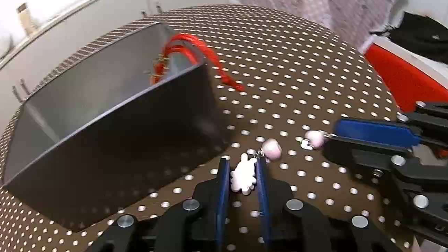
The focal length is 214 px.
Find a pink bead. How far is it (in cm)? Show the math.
Location: (272, 148)
Endpoints: (265, 141), (278, 159)
Apparent span = sqrt((278 - 265)^2 + (159 - 141)^2) = 22 px
True span ≈ 1.4 cm
Distance from the camera = focal length * true span / apparent span = 214 * 1.4 / 22 = 13.6 cm
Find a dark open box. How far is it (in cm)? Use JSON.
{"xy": [103, 119], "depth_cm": 7.7}
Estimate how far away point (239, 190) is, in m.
0.117
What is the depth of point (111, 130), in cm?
8.2
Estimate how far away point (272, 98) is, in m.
0.167
